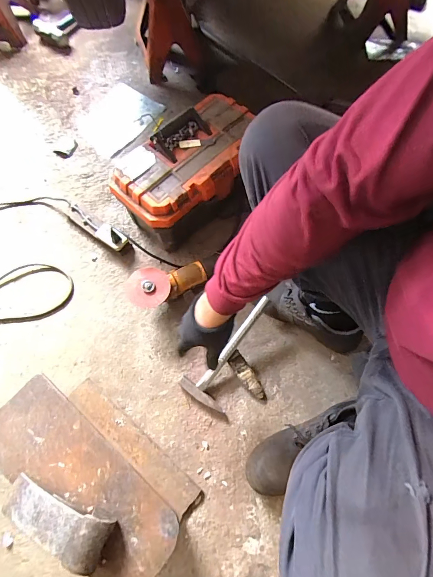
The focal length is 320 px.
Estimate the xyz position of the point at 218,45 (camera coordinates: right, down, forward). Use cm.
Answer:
(0.7, -94.5, 124.1)

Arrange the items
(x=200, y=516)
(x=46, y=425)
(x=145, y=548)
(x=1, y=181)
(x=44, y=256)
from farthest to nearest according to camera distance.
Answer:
(x=1, y=181)
(x=44, y=256)
(x=200, y=516)
(x=46, y=425)
(x=145, y=548)

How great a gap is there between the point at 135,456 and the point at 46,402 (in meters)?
0.282

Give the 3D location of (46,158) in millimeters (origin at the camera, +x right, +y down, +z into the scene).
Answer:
(-541, -415, 1029)

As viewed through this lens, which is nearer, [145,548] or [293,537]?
[293,537]

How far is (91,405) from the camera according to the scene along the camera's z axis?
723 mm

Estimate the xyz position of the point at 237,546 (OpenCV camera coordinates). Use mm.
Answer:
(43, 518, 640)

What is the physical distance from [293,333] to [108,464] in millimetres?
499

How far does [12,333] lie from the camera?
0.795m

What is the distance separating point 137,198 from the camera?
707 millimetres

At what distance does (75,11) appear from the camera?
0.894m

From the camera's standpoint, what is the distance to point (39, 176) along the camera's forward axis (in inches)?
38.92

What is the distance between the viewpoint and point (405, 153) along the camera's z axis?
254 mm

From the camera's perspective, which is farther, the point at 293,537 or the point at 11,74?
the point at 11,74

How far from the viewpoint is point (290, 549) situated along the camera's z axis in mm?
284

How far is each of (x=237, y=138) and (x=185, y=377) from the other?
576 mm

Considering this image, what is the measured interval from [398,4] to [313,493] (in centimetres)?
159.1

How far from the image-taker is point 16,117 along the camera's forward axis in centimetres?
111.7

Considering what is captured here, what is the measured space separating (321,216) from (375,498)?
0.266 meters

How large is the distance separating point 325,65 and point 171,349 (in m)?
1.232

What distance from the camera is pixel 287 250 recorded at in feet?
1.210

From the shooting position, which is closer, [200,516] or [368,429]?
[368,429]

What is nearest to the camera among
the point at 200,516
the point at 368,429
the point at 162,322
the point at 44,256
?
the point at 368,429
